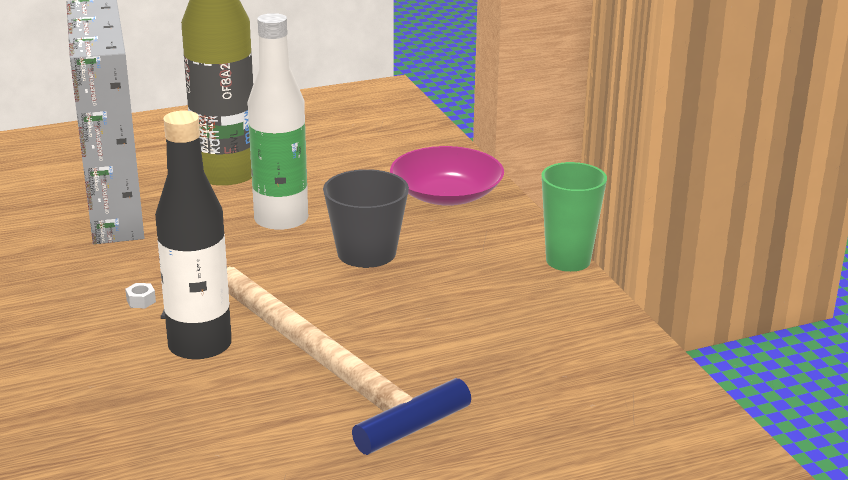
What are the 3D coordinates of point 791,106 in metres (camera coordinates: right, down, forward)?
(0.683, -0.248, 2.522)

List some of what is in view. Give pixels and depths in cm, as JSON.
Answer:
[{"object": "bowl", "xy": [448, 174], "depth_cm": 159.2}, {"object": "cup", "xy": [370, 225], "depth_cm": 137.5}]

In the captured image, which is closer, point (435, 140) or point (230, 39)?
point (230, 39)

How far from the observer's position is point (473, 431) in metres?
1.166

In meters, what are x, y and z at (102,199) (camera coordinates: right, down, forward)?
(-0.338, -0.043, 1.424)

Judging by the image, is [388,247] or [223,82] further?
[223,82]

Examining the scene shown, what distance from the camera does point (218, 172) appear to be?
156.4 centimetres

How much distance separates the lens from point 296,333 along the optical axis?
1261 millimetres

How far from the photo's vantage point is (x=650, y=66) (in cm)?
239.1

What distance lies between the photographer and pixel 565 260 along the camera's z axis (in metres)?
1.399

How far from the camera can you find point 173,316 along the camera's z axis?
48.88 inches

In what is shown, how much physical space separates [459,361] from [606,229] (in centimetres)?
144.2

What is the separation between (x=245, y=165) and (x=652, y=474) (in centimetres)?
66.5

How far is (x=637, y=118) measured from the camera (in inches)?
97.10

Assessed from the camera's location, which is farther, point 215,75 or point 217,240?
point 215,75

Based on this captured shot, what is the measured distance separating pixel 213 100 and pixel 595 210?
0.453 m

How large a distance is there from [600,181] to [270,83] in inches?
14.02

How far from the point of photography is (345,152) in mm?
1654
